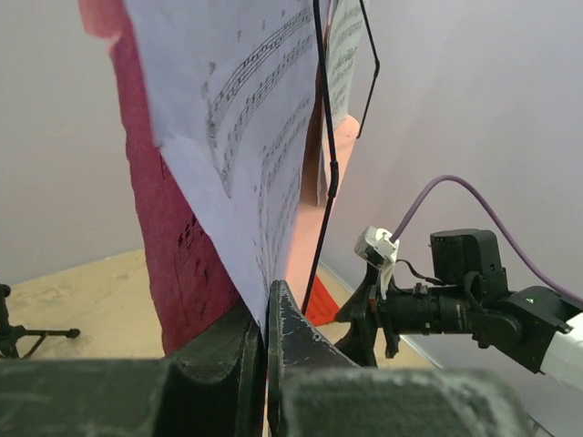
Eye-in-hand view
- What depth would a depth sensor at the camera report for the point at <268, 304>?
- 4.4 in
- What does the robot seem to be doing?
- It seems to be gripping or turning a page of sheet music.
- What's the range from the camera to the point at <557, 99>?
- 22.1 in
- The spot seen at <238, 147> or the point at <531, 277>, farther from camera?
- the point at <531, 277>
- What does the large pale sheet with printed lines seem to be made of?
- It seems to be made of paper.
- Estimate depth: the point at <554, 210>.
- 23.5 in
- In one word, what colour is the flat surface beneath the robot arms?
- Beige
